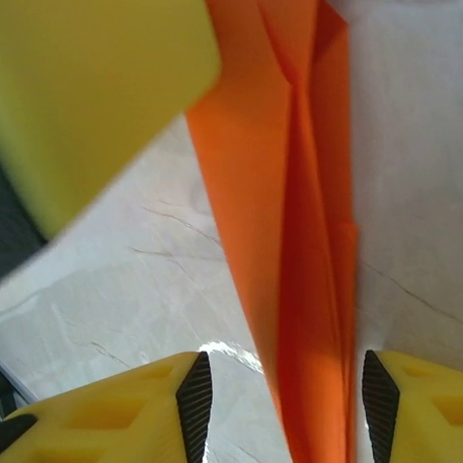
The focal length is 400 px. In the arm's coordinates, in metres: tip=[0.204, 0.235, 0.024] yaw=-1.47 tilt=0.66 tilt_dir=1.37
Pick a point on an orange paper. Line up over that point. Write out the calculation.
Orange paper: at (269, 131)
Where the gripper would land: (319, 343)
Offset right in the picture ≈ -0.013 m
Offset up in the picture ≈ 0.055 m
Picture right, in the arm's axes = (cos(yaw), sin(yaw)) = (cos(-1.47), sin(-1.47)) = (0.101, -0.995)
Picture up, in the arm's axes = (-sin(yaw), cos(yaw)) = (0.995, 0.101)
Move = offset right × picture right + offset up × picture up = -0.013 × (0.101, -0.995) + 0.055 × (0.995, 0.101) = (0.053, 0.018) m
Target = tip + move = (0.204, 0.235) + (0.053, 0.018) = (0.257, 0.253) m
Length of the move = √(0.053² + 0.018²) = 0.056 m
Lined up before the move (within 0.02 m)? 0.056 ≥ 0.02, so no
